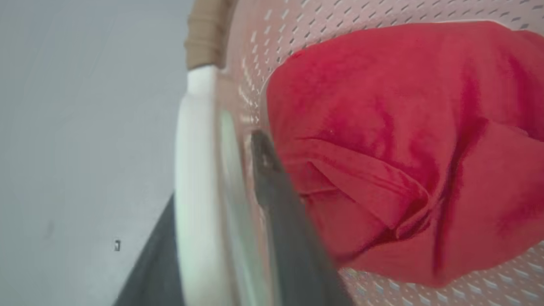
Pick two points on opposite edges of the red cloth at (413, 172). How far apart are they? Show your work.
Actual size ≈ 21.9 cm
Edges: (409, 25), (417, 282)
Size in pixels = √((417 - 409)² + (282 - 25)²) = 257 px
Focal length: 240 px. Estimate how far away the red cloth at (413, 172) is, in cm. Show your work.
Distance = focal length × actual size / size in pixels = 240 × 21.9 / 257 = 20.5 cm
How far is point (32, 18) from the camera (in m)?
0.266
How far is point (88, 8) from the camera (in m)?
0.261
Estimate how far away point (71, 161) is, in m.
0.245
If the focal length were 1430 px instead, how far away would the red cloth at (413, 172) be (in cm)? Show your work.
Distance = focal length × actual size / size in pixels = 1430 × 21.9 / 257 = 121.9 cm
